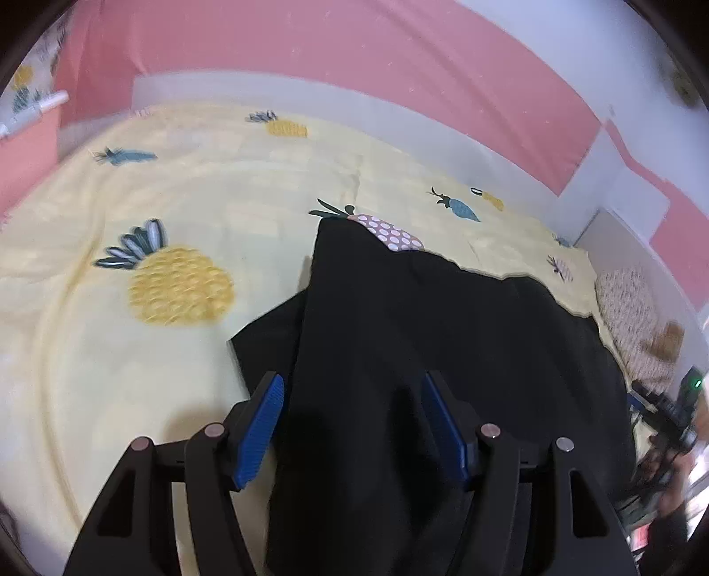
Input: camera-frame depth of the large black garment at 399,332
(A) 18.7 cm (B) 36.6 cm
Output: (A) 18.7 cm
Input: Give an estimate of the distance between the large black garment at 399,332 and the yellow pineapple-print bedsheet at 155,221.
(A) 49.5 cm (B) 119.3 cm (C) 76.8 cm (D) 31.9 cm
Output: (D) 31.9 cm
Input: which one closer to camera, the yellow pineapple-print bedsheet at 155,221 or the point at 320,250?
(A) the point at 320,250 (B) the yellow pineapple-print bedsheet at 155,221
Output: (A) the point at 320,250
